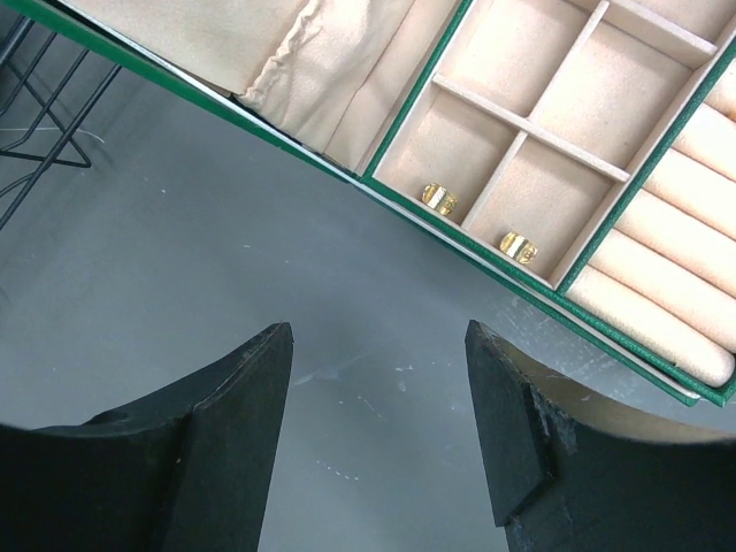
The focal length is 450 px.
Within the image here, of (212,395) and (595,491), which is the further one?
(212,395)

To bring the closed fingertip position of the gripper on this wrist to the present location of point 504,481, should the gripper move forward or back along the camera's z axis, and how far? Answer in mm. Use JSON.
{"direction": "back", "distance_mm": 44}

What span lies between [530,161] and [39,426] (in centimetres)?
37.7

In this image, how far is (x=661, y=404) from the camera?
0.23 metres

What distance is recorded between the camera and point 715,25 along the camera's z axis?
0.17 metres

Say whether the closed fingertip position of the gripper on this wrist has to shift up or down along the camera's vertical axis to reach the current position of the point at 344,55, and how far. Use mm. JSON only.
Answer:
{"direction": "up", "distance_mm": 102}

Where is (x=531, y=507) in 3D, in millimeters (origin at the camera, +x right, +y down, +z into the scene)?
(30, 44, 86)

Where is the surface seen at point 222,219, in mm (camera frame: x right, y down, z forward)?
(-95, -36, 282)

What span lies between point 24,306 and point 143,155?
14.7cm

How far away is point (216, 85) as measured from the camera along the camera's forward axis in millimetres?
155

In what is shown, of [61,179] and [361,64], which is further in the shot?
[61,179]

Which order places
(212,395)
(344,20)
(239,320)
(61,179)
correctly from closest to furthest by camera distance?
(212,395)
(344,20)
(239,320)
(61,179)

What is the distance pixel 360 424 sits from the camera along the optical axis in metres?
0.27

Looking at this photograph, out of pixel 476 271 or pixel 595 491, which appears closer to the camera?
pixel 595 491

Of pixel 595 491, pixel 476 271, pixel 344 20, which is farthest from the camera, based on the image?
pixel 476 271

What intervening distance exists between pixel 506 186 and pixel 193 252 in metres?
0.20

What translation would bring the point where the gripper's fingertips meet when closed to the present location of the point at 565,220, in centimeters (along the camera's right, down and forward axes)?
(7.8, -4.3, 3.6)

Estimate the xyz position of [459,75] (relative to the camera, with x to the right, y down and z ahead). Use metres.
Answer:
(0.037, -0.087, 0.194)

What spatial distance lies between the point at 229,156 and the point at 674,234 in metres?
0.24

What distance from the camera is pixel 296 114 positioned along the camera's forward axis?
17.7 cm

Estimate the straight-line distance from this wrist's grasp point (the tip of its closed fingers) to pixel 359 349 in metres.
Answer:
0.12

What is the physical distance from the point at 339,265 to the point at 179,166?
0.12 m

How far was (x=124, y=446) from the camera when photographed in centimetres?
5.4

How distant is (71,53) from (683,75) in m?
0.34

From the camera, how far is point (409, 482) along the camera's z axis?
26.9 cm

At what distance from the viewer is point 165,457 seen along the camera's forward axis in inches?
2.52

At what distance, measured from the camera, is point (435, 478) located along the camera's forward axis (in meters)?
0.27
